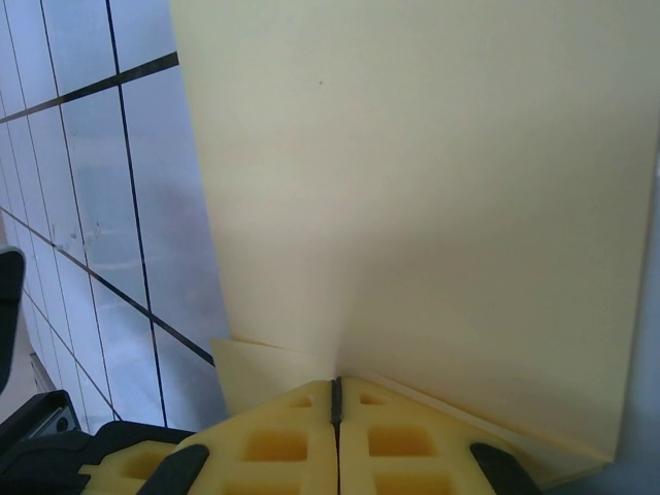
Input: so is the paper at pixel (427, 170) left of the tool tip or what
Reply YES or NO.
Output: NO.
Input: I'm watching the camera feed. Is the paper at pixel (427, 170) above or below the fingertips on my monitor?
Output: Above.
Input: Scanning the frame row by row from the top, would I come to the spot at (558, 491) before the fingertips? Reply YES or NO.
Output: NO.
